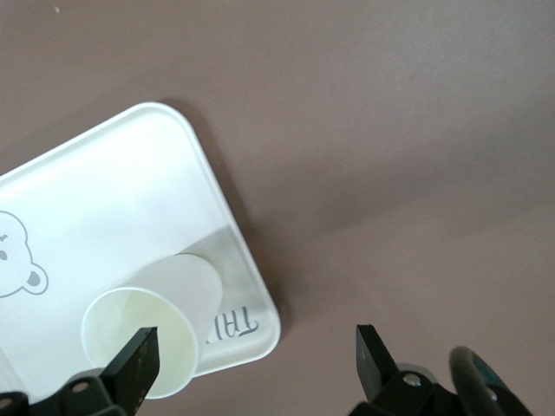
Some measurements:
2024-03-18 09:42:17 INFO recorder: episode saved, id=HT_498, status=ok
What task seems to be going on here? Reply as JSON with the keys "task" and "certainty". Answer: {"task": "handling a white cup at a white tray, either picking it up or putting it down", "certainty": "medium"}
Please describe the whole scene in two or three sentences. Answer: A white tray with rounded corners lies on a plain brown surface, with a line drawing of a bear and some dark lettering on it. A white cup is lying on its side near one corner of the tray. Black gripper fingers reach in from the bottom edge of the picture.
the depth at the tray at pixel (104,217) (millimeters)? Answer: 278 millimetres
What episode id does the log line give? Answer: The episode id in the log line is HT_498.
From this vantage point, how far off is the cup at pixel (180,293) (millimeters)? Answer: 212 millimetres
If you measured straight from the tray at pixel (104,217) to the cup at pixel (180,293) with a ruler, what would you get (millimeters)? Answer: 115 millimetres
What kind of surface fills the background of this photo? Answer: A plain, smooth brownish surface
